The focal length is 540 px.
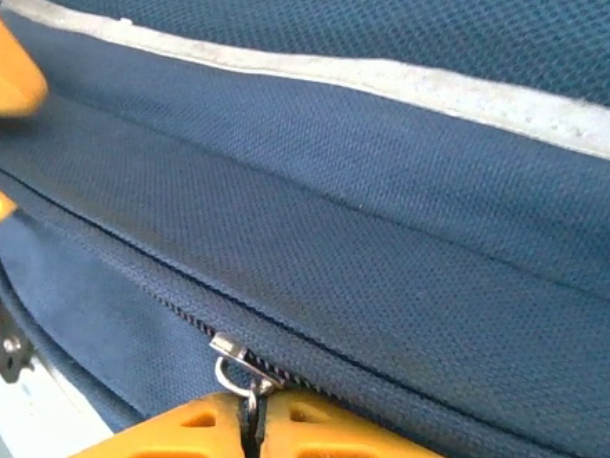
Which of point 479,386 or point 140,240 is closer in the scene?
point 479,386

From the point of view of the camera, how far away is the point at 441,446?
0.072 meters

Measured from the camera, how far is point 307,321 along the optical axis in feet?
0.276

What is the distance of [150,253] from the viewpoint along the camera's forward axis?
101mm

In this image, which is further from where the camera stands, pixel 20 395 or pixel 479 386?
pixel 20 395

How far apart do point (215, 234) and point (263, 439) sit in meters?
0.041

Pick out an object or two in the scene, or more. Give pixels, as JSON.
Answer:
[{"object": "backpack", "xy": [436, 98]}]

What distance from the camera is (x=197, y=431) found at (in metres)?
0.074

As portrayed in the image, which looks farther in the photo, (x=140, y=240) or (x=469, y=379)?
(x=140, y=240)

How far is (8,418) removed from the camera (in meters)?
0.421

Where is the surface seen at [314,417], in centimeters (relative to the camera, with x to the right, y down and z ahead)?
(0.1, 2.8, 8.1)

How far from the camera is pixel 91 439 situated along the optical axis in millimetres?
354

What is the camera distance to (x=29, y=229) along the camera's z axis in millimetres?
143

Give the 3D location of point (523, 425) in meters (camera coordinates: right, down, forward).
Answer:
(0.027, 0.024, 0.069)

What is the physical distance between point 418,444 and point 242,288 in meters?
0.036

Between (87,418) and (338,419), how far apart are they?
332mm

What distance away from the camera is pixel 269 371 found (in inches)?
3.45

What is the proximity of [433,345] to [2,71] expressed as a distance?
0.099 m
